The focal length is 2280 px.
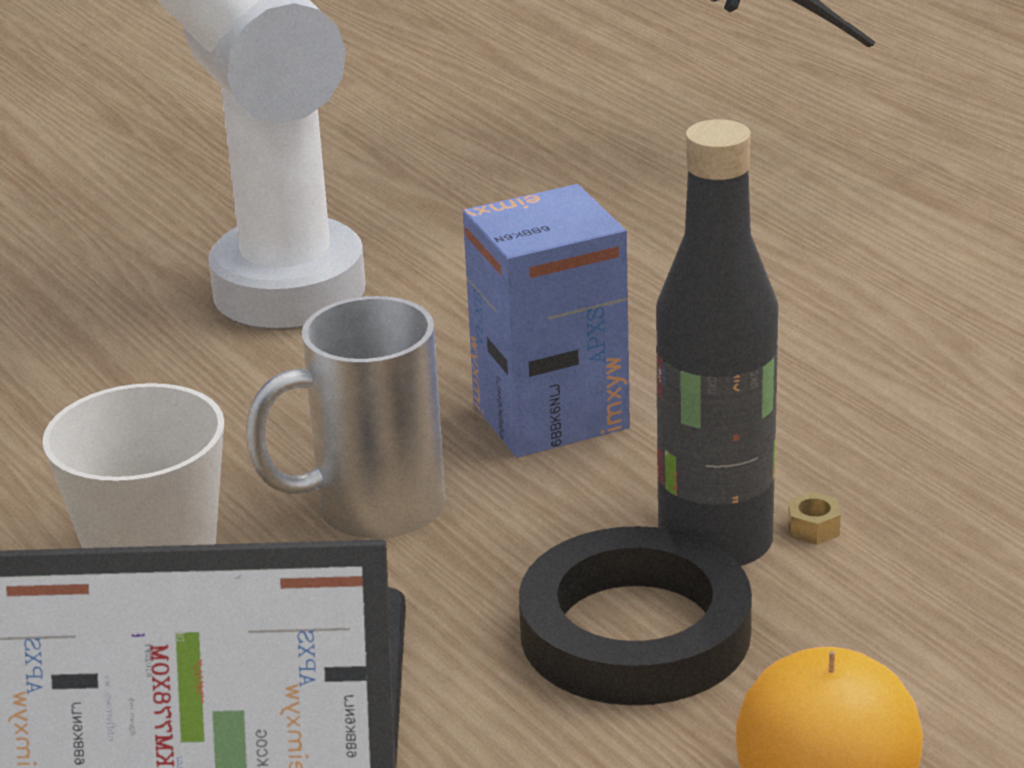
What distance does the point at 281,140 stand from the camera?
53.21 inches

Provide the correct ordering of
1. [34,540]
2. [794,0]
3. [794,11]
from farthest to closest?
[794,11] → [794,0] → [34,540]

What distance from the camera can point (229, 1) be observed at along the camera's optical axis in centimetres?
129.5

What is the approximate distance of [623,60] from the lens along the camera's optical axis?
173.1 cm

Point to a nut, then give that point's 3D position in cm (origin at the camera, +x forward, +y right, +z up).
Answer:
[814, 518], at (118.0, 15.6, -6.9)

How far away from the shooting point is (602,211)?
124.0cm

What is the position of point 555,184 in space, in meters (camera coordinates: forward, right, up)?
(1.555, 0.030, 0.136)

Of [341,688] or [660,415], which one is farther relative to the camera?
[660,415]

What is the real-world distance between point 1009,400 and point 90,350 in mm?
547

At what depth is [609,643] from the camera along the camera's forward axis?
1.08 metres

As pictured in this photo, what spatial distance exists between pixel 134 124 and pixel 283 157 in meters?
0.34

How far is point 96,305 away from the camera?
1.44 m

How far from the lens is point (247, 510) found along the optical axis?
1.23 m

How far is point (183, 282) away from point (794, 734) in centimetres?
63.1

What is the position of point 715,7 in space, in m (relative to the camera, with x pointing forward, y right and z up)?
(1.814, 0.162, 0.299)

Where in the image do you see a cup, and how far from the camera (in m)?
(135, 447), 1.198 m

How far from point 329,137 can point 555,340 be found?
45.3 cm

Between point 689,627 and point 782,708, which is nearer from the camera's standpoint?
point 782,708

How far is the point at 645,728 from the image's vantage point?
1064 mm
